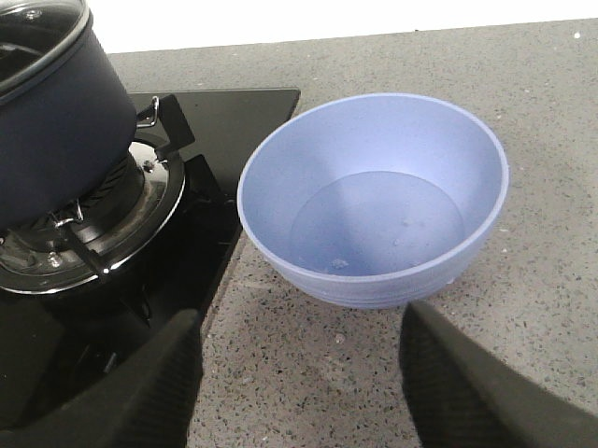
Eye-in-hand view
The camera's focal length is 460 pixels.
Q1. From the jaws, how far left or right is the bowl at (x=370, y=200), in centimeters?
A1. 5.0 centimeters right.

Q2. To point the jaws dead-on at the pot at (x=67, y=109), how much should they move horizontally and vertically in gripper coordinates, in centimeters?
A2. 13.9 centimeters left, 3.3 centimeters up.

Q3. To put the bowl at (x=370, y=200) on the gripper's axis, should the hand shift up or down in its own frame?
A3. Down.

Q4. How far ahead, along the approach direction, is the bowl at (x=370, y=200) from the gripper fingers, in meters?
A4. 0.207 meters.

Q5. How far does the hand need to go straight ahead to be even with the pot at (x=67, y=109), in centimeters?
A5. 18.4 centimeters.

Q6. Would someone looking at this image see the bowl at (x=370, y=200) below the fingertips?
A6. No.

